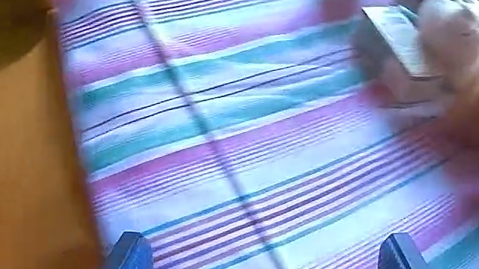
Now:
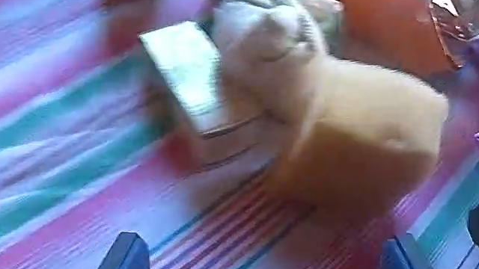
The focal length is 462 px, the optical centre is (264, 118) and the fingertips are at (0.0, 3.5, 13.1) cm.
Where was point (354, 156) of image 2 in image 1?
out of view
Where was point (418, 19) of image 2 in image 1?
out of view
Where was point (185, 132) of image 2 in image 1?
[389, 78]
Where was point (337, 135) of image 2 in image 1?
out of view
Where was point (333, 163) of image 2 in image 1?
out of view
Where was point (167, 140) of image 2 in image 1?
[372, 83]
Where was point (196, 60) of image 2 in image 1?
[402, 31]
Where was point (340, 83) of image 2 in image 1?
out of view
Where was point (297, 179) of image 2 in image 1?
[467, 118]
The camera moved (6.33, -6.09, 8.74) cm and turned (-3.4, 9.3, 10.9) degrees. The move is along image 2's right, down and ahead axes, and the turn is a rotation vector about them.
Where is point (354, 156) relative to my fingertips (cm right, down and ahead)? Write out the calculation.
In image 1: out of view, so can't triangulate
Depth: about 17.0 cm
Right of the camera = (x - centre x) * depth / focal length = (354 - 264) * 17.0 / 462 = 3.3 cm
Down from the camera = (y - centre y) * depth / focal length = (156 - 118) * 17.0 / 462 = 1.4 cm
From the fingertips = (right, down, depth) - fingertips = (3.3, 1.4, 17.0) - (0.0, 3.5, 13.1) = (3.3, -2.1, 3.9) cm
Between the fingers? no
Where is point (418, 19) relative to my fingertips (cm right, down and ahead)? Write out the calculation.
In image 1: out of view, so can't triangulate
Depth: about 23.0 cm
Right of the camera: about 8.1 cm
Down from the camera: about -5.2 cm
From the fingertips = (right, down, depth) - fingertips = (8.1, -5.2, 23.0) - (0.0, 3.5, 13.1) = (8.1, -8.7, 9.9) cm
Between the fingers? no
